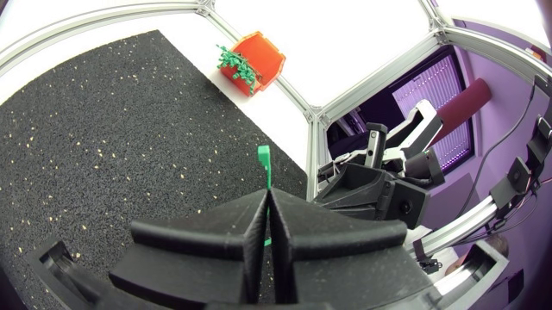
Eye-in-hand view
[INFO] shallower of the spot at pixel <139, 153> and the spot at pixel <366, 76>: The spot at pixel <139, 153>.
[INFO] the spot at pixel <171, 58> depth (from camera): 38 cm.
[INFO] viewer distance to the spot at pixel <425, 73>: 196 cm.
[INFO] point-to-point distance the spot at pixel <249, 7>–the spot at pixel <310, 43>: 29 cm.
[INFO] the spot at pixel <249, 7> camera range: 66 cm.
